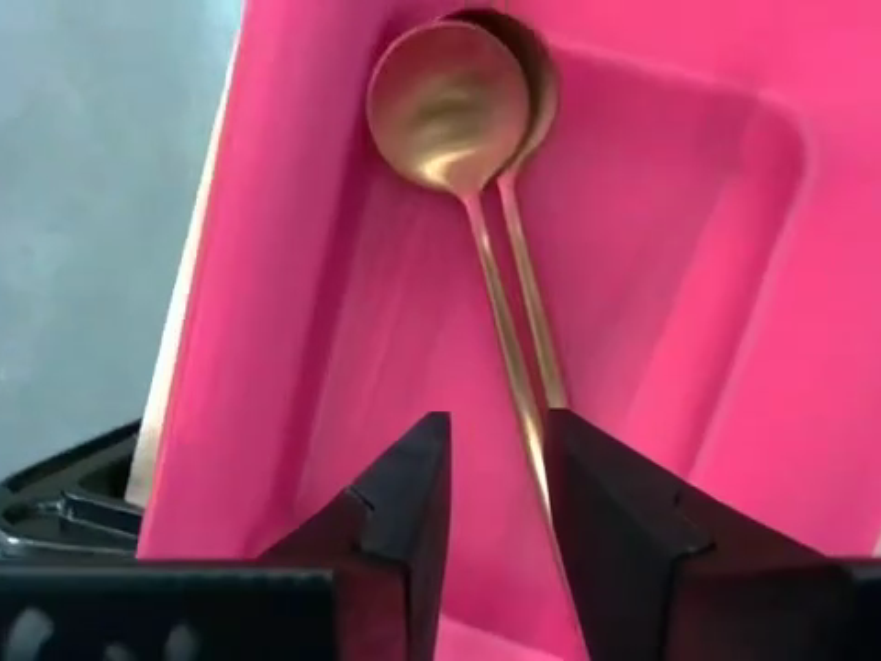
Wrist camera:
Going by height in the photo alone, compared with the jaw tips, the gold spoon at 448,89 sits higher.
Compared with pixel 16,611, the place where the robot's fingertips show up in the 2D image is higher.
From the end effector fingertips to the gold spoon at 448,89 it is 0.086 m.
